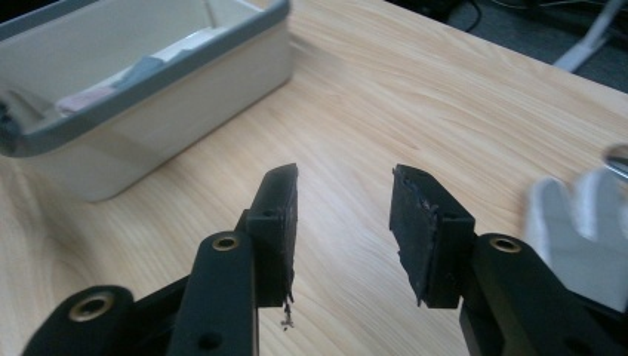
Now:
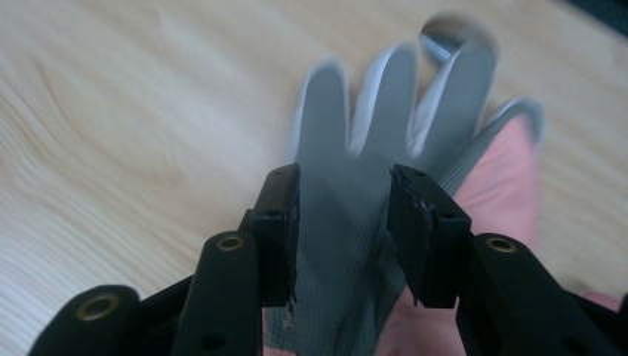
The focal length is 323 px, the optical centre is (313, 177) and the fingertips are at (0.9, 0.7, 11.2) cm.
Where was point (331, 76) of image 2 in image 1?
[554, 186]
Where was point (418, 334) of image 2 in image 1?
out of view
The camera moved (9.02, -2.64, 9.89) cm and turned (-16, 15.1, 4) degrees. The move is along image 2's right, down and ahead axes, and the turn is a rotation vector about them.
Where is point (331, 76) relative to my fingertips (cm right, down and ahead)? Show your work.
In image 1: (554, 186)
Lens distortion: small
Without the rotation = (554, 186) rotated by (16, -15.1, -4) degrees = (444, 86)
Disparity in x = 444 - 331 = 113 px
Pixels from centre = 444 - 313 = 131 px
Depth = (focal length × move right - pixels from centre × move ahead) / disparity = (323 × 9.02 - 131 × 9.89) / 113 = (2913.46 - 1295.59) / 113 = 1617.87 / 113 = 14.3 cm
Right of the camera = (x - centre x) × depth / focal length = (331 - 313) × 14.3 / 323 = 0.8 cm
Down from the camera = (y - centre y) × depth / focal length = (76 - 177) × 14.3 / 323 = -4.5 cm
From the fingertips = (right, down, depth) - fingertips = (0.8, -4.5, 14.3) - (0.9, 0.7, 11.2) = (-0.1, -5.2, 3.1) cm
Between the fingers? no
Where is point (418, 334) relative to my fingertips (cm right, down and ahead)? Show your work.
In image 1: out of view, so can't triangulate
Estimated depth ≈ 12.2 cm
Right of the camera = (x - centre x) × depth / focal length = (418 - 313) × 12.2 / 323 = 4.0 cm
Down from the camera = (y - centre y) × depth / focal length = (334 - 177) × 12.2 / 323 = 5.9 cm
From the fingertips = (right, down, depth) - fingertips = (4.0, 5.9, 12.2) - (0.9, 0.7, 11.2) = (3.1, 5.2, 1.0) cm
Between the fingers? no
